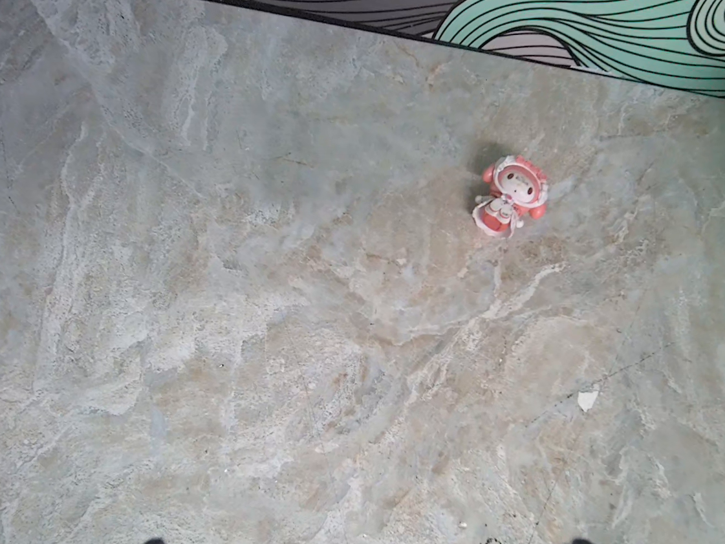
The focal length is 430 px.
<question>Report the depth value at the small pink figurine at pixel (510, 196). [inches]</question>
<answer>about 14.5 in</answer>
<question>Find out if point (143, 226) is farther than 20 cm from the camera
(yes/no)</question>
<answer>yes</answer>
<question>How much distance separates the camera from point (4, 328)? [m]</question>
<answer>about 0.313 m</answer>
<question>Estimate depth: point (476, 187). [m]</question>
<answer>about 0.402 m</answer>
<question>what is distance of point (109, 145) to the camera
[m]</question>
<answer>about 0.364 m</answer>
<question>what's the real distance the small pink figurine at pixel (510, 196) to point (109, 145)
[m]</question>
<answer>about 0.331 m</answer>
